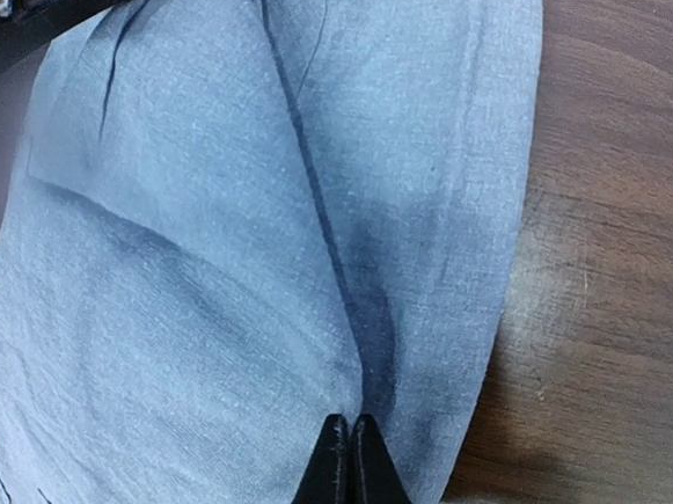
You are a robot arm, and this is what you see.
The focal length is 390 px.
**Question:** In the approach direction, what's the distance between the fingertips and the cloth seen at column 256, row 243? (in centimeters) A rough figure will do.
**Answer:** 3

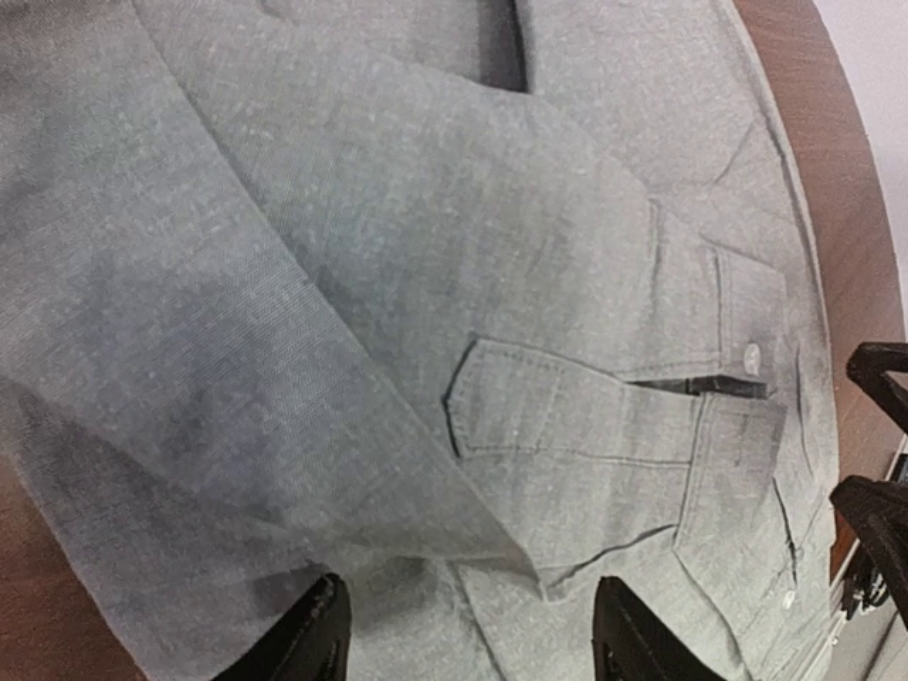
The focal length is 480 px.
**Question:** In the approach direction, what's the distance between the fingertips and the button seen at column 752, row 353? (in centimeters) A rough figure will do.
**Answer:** 8

